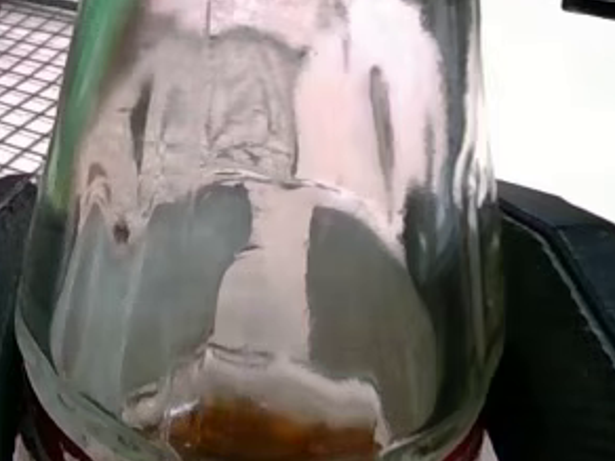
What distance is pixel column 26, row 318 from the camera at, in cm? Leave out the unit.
7.5
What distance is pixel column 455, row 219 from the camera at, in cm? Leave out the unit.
7.3
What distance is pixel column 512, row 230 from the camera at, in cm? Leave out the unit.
8.3
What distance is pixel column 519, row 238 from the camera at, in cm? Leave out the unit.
8.2
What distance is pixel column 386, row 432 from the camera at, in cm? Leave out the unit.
7.3
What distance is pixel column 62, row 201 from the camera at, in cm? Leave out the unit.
7.0
